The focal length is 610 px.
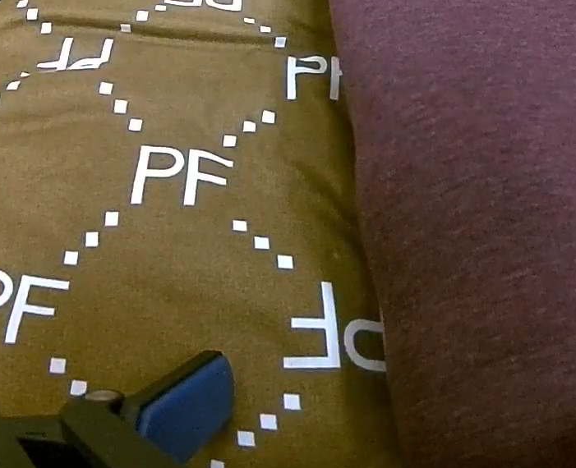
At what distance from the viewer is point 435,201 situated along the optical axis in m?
0.152

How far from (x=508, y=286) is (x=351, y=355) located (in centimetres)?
5.2

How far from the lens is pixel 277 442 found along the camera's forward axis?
15.6 centimetres

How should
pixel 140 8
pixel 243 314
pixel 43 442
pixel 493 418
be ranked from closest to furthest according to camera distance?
pixel 43 442
pixel 493 418
pixel 243 314
pixel 140 8

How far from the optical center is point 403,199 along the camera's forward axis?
6.22 inches

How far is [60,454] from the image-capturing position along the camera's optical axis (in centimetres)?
9.1

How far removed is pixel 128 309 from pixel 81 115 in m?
0.078

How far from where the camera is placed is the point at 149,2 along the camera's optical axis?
0.783 feet

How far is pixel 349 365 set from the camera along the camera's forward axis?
0.553 feet

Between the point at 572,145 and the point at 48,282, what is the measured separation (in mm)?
153

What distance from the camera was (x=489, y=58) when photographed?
0.161 metres

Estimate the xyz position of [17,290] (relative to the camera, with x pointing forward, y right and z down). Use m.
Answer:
(0.169, -0.082, 0.017)

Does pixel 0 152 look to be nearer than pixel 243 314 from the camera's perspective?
No

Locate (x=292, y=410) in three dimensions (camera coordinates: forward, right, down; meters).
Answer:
(0.161, 0.000, 0.048)

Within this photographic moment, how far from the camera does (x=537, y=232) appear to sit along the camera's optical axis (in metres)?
0.138

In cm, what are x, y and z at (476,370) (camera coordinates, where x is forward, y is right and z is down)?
(13.8, 4.4, 3.3)

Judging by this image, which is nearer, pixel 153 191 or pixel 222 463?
pixel 222 463

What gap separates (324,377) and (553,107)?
0.098 meters

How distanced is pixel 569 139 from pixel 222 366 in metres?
0.106

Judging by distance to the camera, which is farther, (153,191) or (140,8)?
(140,8)

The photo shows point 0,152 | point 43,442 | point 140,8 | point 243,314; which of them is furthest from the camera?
point 140,8

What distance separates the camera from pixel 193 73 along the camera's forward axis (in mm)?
224

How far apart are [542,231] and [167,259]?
0.107m
